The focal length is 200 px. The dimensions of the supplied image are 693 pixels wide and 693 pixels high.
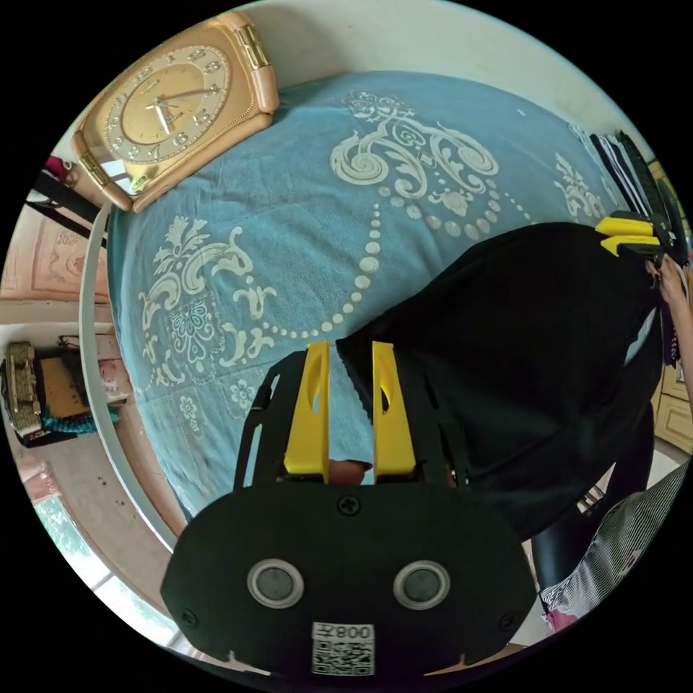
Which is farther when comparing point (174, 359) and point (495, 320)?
point (174, 359)

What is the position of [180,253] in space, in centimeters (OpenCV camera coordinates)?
(-31.8, -18.5, 27.6)

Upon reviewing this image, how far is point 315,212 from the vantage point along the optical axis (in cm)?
25.2

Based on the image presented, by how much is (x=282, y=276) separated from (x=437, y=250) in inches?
8.59

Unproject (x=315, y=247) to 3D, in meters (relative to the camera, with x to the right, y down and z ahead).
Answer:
(-0.046, -0.144, 0.257)

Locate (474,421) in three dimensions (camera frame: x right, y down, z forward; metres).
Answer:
(0.162, 0.090, 0.223)

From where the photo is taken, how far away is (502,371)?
0.22 metres

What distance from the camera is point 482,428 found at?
223 millimetres

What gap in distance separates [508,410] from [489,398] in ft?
0.14

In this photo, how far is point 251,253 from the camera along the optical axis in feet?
0.87

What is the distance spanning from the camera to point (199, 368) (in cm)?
28.6

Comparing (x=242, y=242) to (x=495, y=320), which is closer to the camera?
(x=495, y=320)

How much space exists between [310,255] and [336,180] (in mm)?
134

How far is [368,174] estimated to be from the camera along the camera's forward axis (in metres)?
0.24

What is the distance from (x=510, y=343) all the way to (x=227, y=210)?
0.48m

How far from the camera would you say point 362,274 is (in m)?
0.25

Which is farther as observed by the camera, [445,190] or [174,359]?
[174,359]

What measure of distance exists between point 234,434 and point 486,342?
39.6 centimetres

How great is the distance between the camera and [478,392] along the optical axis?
0.22 m

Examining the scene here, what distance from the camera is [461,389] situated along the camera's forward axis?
0.22m

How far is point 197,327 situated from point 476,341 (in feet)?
1.37
